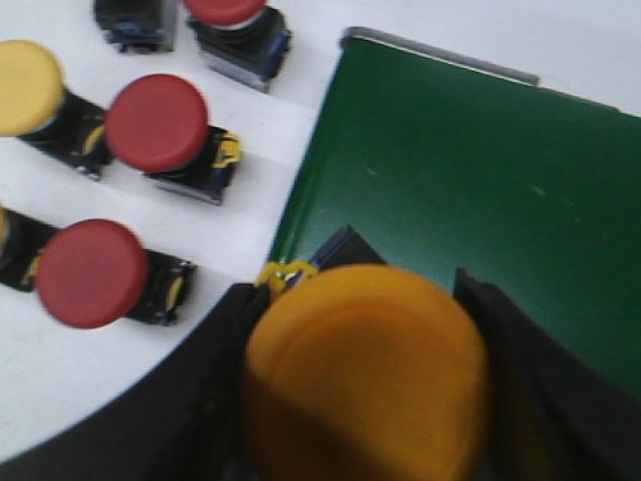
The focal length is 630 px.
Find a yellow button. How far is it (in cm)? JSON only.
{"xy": [364, 382], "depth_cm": 9.3}
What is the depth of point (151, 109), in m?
0.23
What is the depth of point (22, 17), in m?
0.33
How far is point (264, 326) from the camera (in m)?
0.10
